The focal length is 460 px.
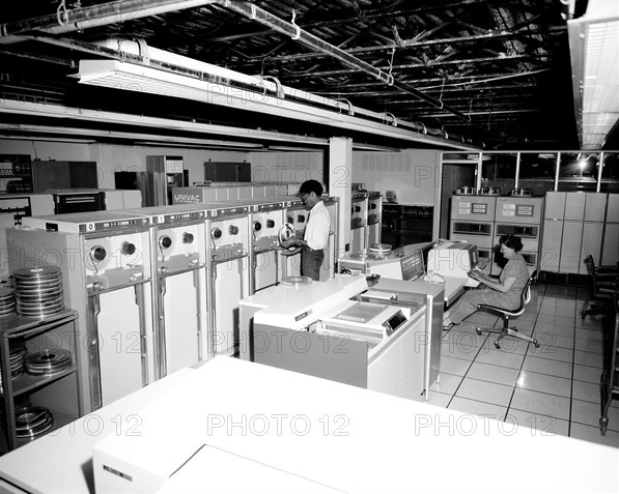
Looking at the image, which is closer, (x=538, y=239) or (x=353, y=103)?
(x=353, y=103)

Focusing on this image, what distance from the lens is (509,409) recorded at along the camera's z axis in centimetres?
449

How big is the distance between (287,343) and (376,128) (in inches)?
132

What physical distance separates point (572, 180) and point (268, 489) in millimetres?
12036

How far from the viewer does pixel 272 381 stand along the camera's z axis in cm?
139

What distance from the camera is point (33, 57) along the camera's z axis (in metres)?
2.95

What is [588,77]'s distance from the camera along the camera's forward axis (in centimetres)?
271

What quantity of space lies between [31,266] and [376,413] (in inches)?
146

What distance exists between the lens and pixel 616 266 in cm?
842

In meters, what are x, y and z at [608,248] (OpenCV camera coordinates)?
(5.90, 0.02, 9.08)

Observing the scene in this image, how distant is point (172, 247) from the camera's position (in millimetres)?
4866

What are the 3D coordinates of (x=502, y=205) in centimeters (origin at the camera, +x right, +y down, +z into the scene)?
(397, -85, 944)

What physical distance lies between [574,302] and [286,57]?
7.30m

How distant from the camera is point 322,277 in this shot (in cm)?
737

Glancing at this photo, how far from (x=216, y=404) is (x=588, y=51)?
7.37 ft

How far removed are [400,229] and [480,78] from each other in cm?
733

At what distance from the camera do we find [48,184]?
24.2 feet

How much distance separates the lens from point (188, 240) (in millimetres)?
5006

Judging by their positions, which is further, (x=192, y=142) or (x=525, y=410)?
(x=192, y=142)

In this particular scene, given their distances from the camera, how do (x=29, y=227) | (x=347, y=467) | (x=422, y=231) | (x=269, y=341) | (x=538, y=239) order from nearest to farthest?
1. (x=347, y=467)
2. (x=269, y=341)
3. (x=29, y=227)
4. (x=538, y=239)
5. (x=422, y=231)

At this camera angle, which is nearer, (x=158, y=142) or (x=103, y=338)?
(x=103, y=338)

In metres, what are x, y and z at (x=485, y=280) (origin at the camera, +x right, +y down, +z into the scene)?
(2.31, 0.43, 6.01)

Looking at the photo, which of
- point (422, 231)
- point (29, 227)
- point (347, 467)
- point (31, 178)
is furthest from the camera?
point (422, 231)
